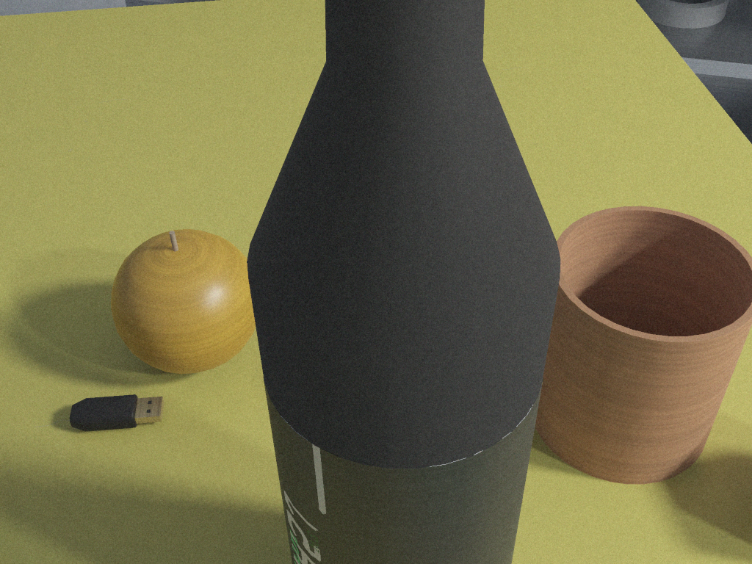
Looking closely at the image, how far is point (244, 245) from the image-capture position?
0.51m

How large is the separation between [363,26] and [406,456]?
10.0cm

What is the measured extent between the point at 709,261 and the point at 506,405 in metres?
0.21

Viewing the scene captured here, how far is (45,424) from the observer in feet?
1.35

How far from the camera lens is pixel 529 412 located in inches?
8.72

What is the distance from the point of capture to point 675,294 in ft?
1.31

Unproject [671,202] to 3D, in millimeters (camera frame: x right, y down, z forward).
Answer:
(179, -48, 529)

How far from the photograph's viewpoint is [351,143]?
0.565 ft

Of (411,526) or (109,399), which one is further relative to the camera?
(109,399)

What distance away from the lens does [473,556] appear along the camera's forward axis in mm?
246

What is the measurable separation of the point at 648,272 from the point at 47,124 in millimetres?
422

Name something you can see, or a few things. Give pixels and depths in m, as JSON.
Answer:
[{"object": "plug", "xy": [115, 412], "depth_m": 0.402}]

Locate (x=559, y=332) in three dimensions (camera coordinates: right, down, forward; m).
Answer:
(0.075, 0.020, 0.355)

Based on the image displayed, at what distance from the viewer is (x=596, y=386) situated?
13.76 inches

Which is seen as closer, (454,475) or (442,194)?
(442,194)

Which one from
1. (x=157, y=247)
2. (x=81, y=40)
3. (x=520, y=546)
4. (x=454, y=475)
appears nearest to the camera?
(x=454, y=475)

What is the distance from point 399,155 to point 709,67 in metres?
0.87

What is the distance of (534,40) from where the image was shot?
2.247ft
